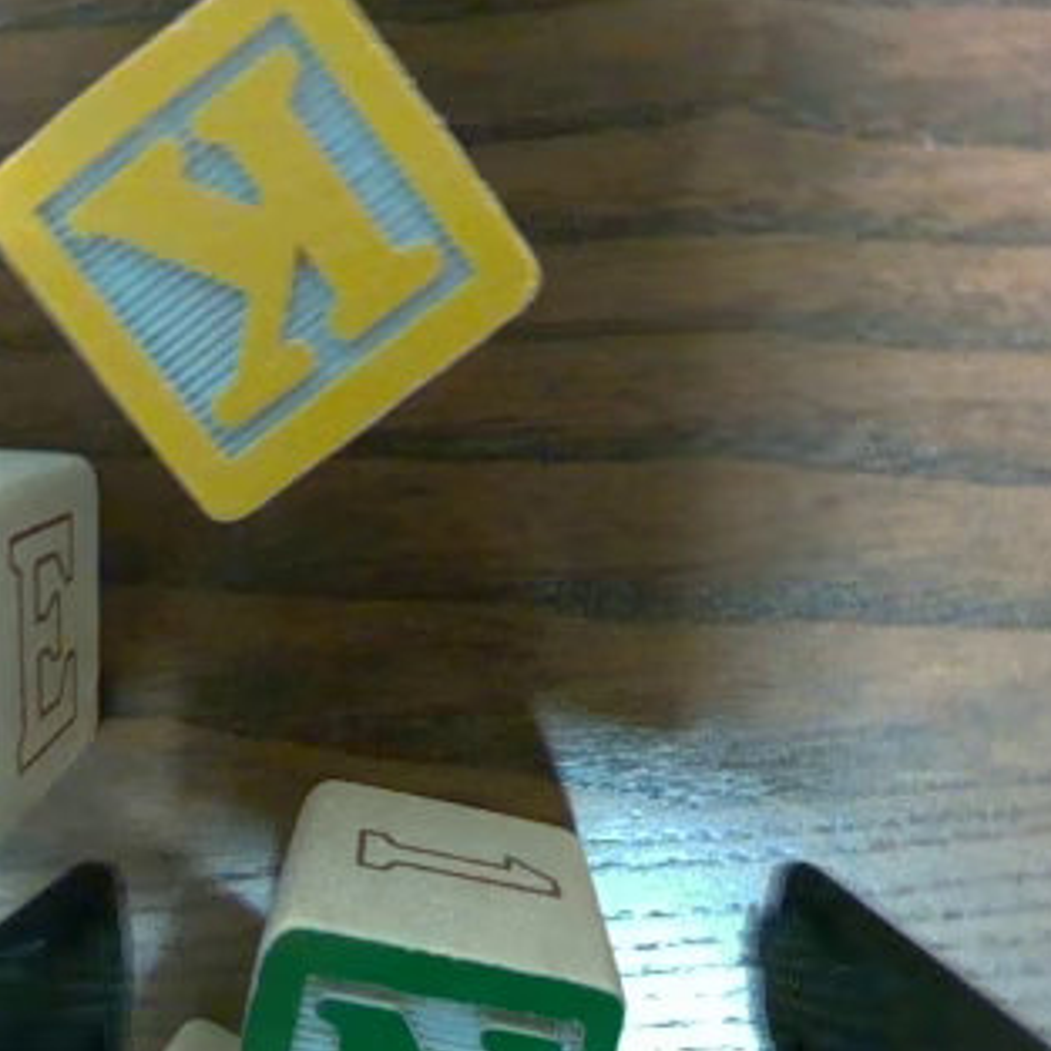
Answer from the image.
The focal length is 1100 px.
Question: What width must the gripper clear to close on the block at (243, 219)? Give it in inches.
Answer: 1.2 inches

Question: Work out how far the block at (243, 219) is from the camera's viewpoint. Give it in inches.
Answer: 3.0 inches

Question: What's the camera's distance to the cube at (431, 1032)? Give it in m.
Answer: 0.086 metres

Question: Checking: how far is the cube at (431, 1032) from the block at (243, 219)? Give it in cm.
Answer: 6.3 centimetres

